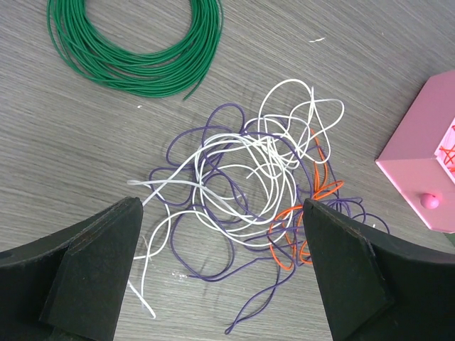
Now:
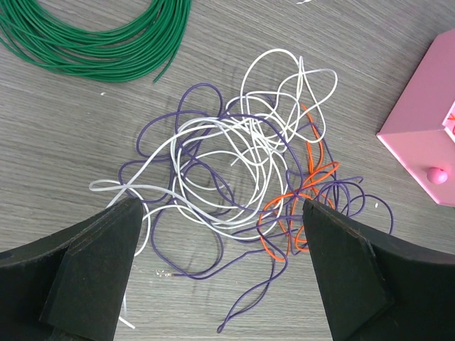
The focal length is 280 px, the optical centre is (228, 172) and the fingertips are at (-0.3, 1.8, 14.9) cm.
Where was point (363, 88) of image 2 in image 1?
[364, 118]
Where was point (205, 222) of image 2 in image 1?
[219, 229]
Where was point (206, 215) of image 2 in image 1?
[221, 222]
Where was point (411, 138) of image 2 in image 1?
[407, 166]
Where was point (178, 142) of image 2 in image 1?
[202, 153]
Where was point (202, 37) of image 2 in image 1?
[228, 64]
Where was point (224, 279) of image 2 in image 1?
[232, 284]
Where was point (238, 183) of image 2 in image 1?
[250, 196]
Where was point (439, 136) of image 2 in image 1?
[431, 164]
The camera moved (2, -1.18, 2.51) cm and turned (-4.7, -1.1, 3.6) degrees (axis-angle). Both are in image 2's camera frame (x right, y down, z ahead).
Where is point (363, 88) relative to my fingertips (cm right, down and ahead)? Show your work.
In image 1: (364, 118)
Lens distortion: small
Without the rotation = (364, 118) rotated by (4.7, 1.1, -3.6) degrees = (369, 84)
Parallax in x = 369 - 363 = 6 px, too small to triangulate
Depth ≈ 31.3 cm
Right of the camera ≈ 15.3 cm
Down from the camera ≈ -9.5 cm
Offset = (right, down, depth) - fingertips = (15.3, -9.5, 31.3) - (-0.3, 1.8, 14.9) = (15.6, -11.3, 16.4) cm
If I closed now, would that point be between the fingertips? no
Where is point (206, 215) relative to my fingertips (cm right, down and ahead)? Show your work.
In image 1: (221, 222)
Lens distortion: small
Without the rotation = (221, 222) rotated by (4.7, 1.1, -3.6) degrees = (229, 199)
Parallax in x = 229 - 206 = 23 px
Pixels from centre = 229 - 228 = 1 px
Depth = (focal length · move right - pixels from centre · move ahead) / parallax = (280 · 2 - 1 · 2.51) / 23 = (560 - 2.51) / 23 = 557.49 / 23 = 24.2 cm
Right of the camera = (x - centre x) · depth / focal length = (206 - 228) · 24.2 / 280 = -1.9 cm
Down from the camera = (y - centre y) · depth / focal length = (215 - 172) · 24.2 / 280 = 3.7 cm
Offset = (right, down, depth) - fingertips = (-1.9, 3.7, 24.2) - (-0.3, 1.8, 14.9) = (-1.6, 1.9, 9.3) cm
If I closed now, would that point be between the fingertips? no
